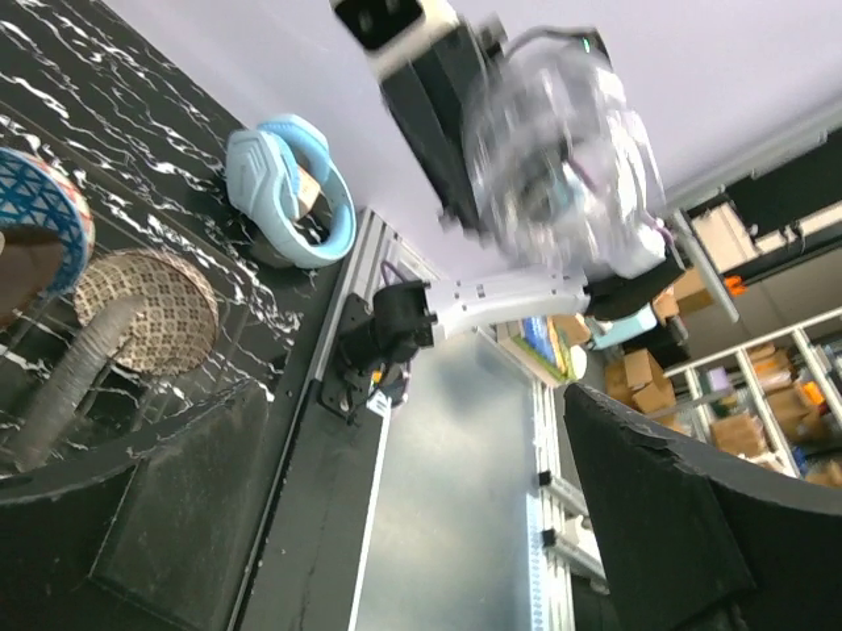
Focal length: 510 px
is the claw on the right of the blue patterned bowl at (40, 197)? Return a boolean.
True
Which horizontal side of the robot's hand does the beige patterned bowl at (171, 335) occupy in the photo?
Left.
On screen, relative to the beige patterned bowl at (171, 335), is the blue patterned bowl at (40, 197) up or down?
Up.
